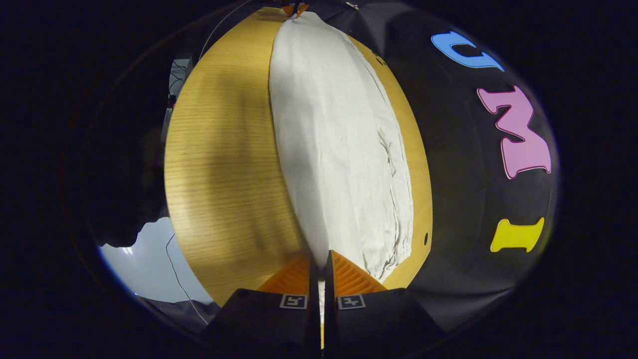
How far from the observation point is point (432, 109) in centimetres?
49.5

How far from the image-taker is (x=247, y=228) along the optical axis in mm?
120

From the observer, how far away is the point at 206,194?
0.333 feet

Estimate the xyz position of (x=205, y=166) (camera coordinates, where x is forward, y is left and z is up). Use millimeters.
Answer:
(103, 90, 16)

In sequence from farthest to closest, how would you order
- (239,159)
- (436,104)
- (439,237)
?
(439,237)
(436,104)
(239,159)

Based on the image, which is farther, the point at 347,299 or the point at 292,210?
the point at 292,210

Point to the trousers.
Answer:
[339,144]

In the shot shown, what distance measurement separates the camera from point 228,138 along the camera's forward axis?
11.5 centimetres

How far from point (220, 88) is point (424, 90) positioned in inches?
30.66

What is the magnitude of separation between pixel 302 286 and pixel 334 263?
0.042m

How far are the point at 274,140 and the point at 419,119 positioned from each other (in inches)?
28.28

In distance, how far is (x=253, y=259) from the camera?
11.9cm

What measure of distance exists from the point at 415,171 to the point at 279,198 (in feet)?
1.476

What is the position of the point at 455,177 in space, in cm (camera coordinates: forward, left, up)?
(48.8, -56.2, 3.1)

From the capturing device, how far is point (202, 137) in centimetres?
9.9

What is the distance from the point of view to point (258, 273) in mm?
118

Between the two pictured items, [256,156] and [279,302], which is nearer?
[279,302]

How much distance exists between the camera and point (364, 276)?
0.303 feet
